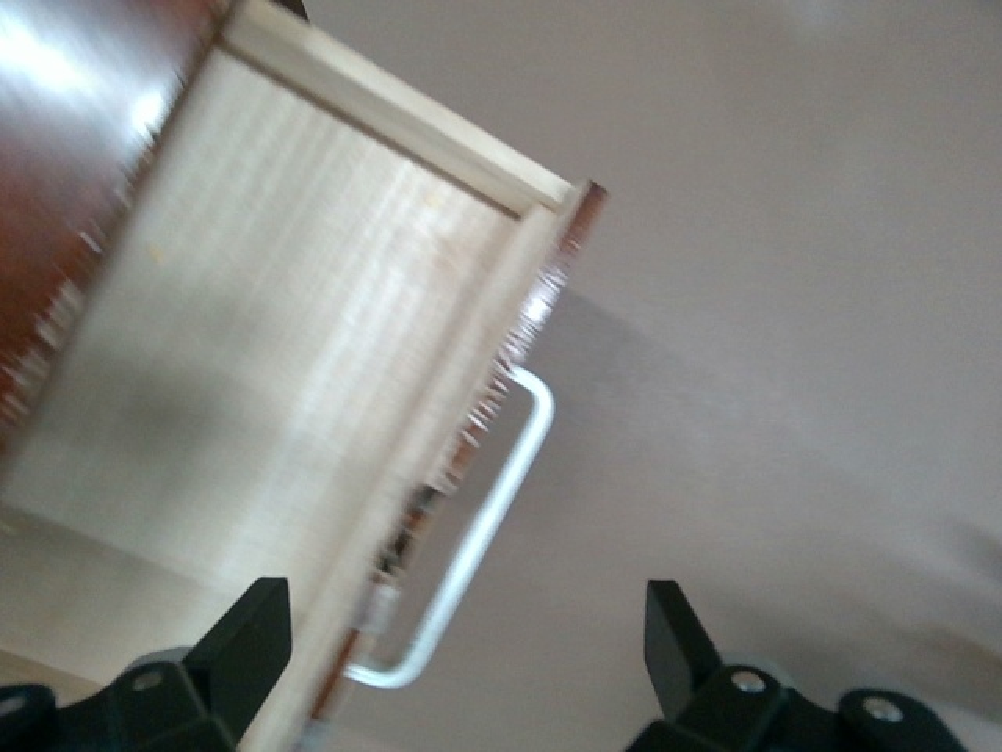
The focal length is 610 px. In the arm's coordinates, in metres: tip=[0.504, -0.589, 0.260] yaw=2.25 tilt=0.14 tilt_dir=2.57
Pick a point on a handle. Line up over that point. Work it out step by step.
Handle: at (398, 669)
Where the gripper would land: (443, 454)
Gap right in the picture ≈ -0.029 m
Gap up in the picture ≈ -0.091 m
Picture right, in the arm's axes = (cos(yaw), sin(yaw)) = (cos(2.25), sin(2.25)) = (-0.628, 0.778)
Picture up, in the arm's axes = (-sin(yaw), cos(yaw)) = (-0.778, -0.628)
Move = gap right × picture right + gap up × picture up = -0.029 × (-0.628, 0.778) + (-0.091) × (-0.778, -0.628) = (0.089, 0.035) m
Goal = tip + move = (0.504, -0.589) + (0.089, 0.035) = (0.593, -0.554) m
Distance to move = √(0.089² + 0.035²) = 0.096 m
Already lined up (within 0.02 m)? 0.096 ≥ 0.02, so no
